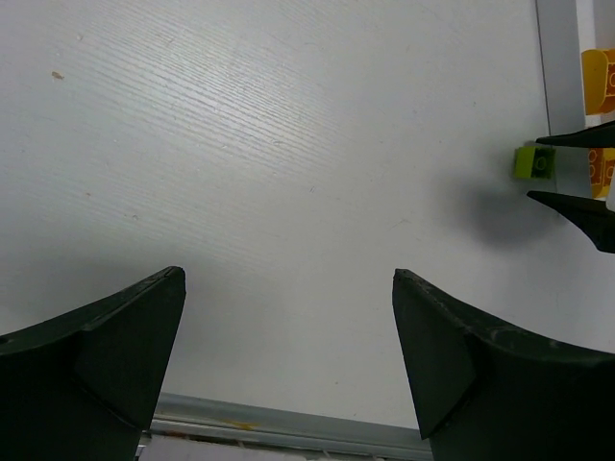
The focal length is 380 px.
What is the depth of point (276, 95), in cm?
30.0
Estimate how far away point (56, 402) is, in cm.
7.4
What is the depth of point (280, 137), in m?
0.307
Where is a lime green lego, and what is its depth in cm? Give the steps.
Location: (534, 162)
Edges: (515, 162), (554, 163)
Apparent size = sqrt((554 - 515)^2 + (163 - 162)^2) = 39 px
Actual size ≈ 4.0 cm
Depth = focal length * actual size / apparent size = 380 * 4.0 / 39 = 39.0 cm
